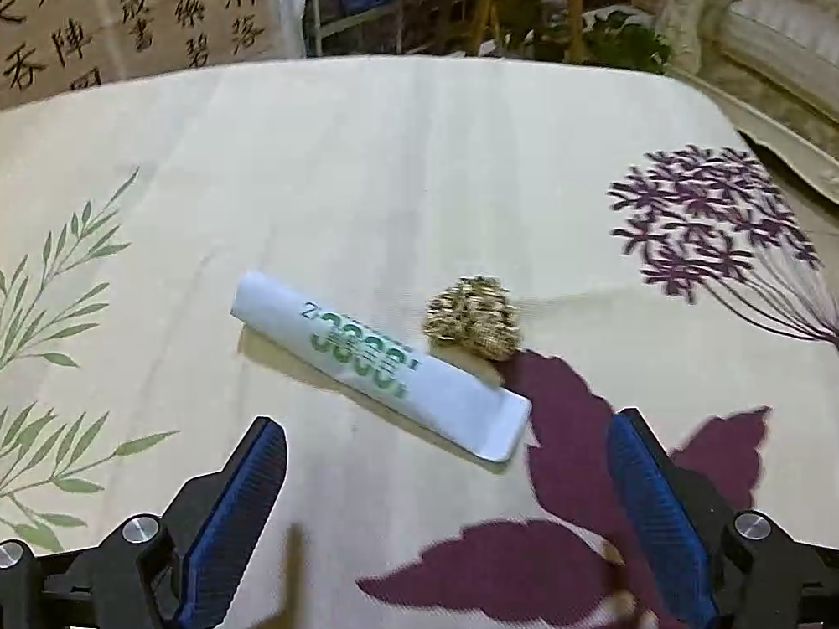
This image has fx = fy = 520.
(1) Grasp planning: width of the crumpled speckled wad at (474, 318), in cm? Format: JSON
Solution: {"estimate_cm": 2.8}
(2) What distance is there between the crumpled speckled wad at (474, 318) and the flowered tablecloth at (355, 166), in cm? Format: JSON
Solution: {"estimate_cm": 10.6}
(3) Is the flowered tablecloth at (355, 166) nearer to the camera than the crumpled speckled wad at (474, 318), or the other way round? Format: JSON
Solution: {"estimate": "crumpled speckled wad"}
